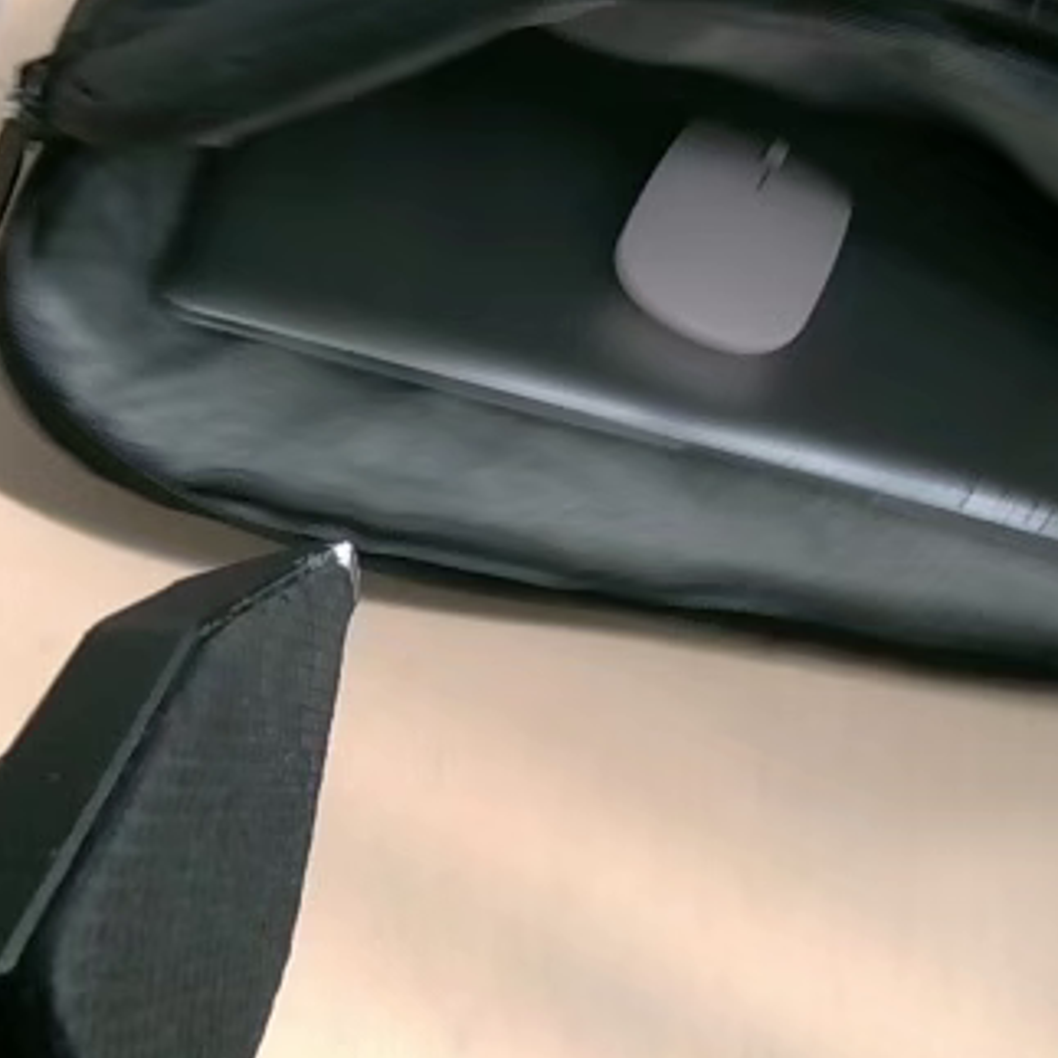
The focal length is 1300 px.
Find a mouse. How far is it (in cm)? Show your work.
Location: (735, 244)
Endpoints: (639, 193), (823, 285)
Span in the image = √((823 − 639)² + (285 − 193)²) = 206 px
Physical span ≈ 5.5 cm
Depth = focal length × physical span ÷ span in the image = 1300 × 5.5 ÷ 206 = 34.7 cm
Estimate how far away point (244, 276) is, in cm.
29.0
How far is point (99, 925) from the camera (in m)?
0.060
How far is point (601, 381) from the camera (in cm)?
30.7
